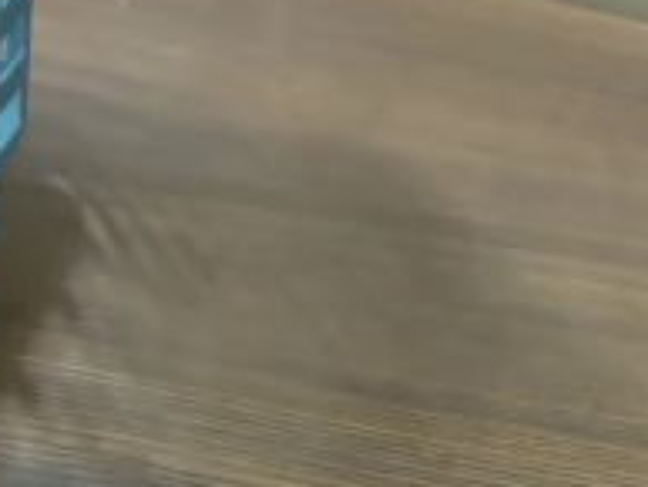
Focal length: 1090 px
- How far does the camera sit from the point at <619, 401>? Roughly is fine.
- Seen from the camera, the point at <619, 401> lies at a depth of 34 cm.
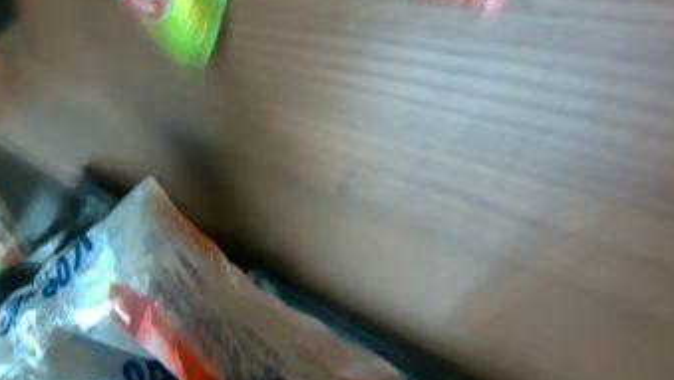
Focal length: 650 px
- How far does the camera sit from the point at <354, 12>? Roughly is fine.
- Seen from the camera, the point at <354, 12> lies at a depth of 26 cm.
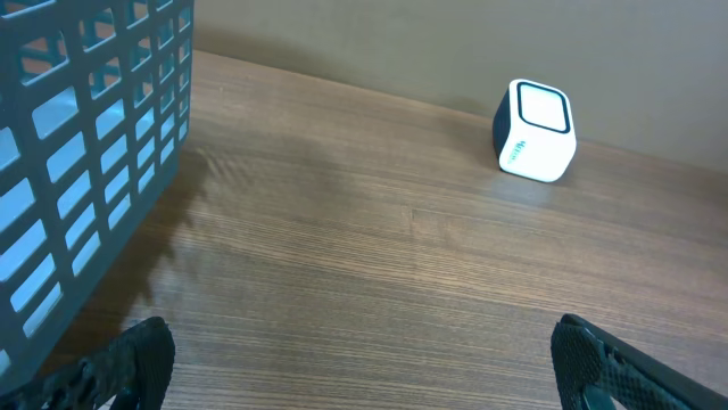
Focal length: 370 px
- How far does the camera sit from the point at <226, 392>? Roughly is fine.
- Seen from the camera, the point at <226, 392> lies at a depth of 22 cm.
